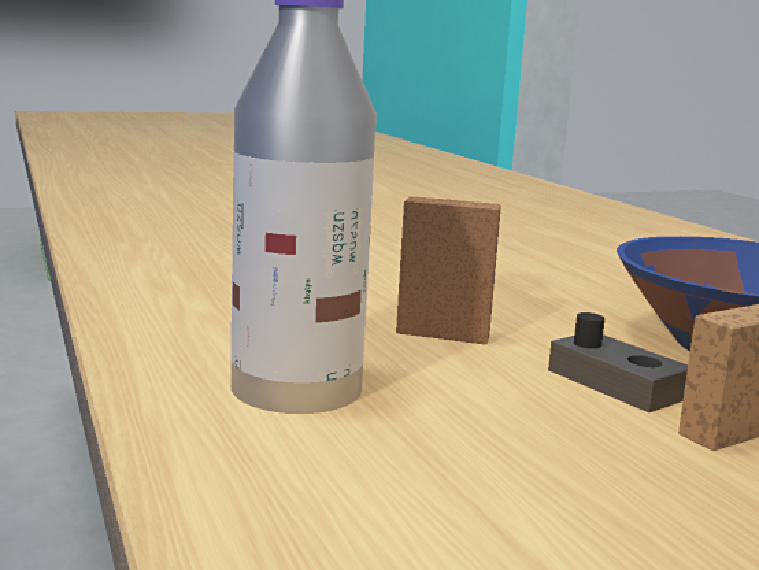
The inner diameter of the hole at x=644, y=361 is 1.7 cm.
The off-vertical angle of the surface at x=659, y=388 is 1 deg.
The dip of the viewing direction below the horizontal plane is 16 deg.
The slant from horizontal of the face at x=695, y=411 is 90 deg.
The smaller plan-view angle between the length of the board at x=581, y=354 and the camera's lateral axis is 52 deg.
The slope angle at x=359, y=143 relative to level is 90 deg.
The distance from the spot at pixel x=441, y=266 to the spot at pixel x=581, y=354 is 9.2 cm.
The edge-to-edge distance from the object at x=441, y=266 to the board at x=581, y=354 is 4.4 cm.
